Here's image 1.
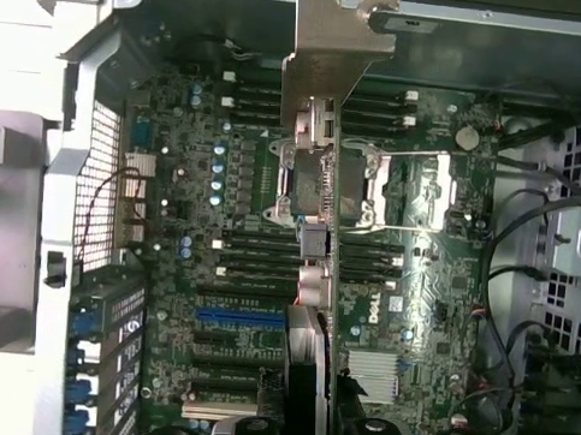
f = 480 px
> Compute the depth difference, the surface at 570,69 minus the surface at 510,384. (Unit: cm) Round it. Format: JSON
{"answer_cm": -6}
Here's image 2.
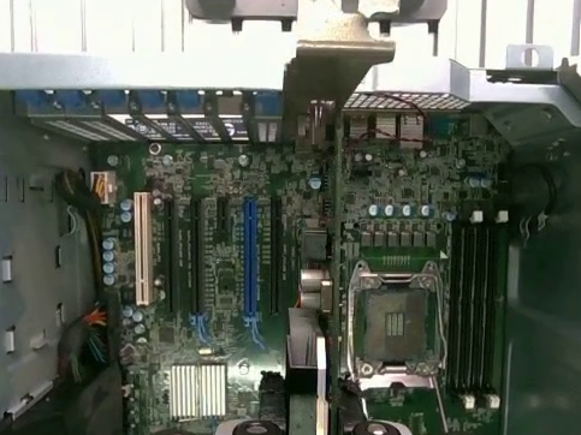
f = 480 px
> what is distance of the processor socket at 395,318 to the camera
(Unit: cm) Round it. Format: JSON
{"answer_cm": 38}
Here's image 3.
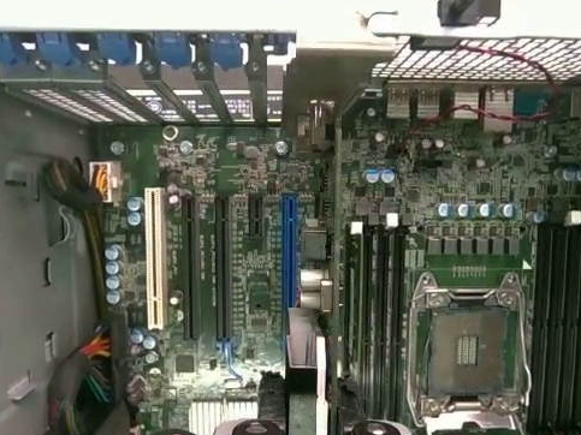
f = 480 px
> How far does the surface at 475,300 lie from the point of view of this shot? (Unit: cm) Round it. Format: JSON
{"answer_cm": 30}
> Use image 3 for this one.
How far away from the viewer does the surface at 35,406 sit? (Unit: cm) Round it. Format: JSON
{"answer_cm": 22}
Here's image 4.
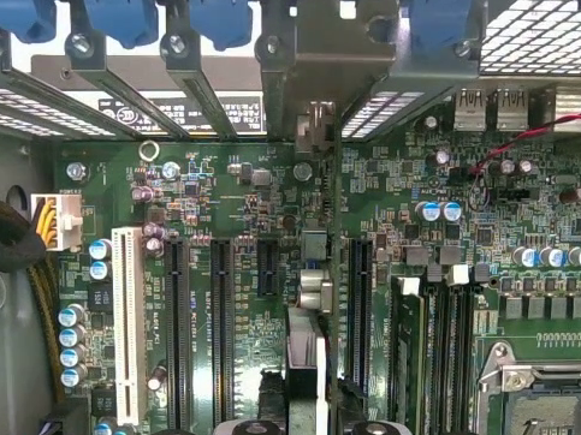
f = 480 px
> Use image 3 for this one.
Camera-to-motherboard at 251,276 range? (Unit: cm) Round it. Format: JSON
{"answer_cm": 30}
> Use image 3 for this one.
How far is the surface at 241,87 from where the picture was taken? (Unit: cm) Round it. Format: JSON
{"answer_cm": 20}
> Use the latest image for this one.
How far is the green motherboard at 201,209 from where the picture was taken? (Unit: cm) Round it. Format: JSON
{"answer_cm": 21}
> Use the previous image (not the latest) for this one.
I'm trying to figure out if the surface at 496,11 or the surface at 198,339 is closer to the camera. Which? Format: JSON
{"answer": "surface at 496,11"}
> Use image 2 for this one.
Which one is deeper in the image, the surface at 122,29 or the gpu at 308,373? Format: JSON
{"answer": "surface at 122,29"}
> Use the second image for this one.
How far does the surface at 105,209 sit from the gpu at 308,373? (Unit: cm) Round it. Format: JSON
{"answer_cm": 28}
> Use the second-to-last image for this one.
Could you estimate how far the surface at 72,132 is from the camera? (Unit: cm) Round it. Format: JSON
{"answer_cm": 27}
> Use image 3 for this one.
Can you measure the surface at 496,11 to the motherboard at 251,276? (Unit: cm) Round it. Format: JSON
{"answer_cm": 20}
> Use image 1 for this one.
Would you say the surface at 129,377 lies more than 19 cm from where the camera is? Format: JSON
{"answer": true}
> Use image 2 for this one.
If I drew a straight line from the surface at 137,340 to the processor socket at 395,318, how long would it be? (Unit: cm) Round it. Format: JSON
{"answer_cm": 21}
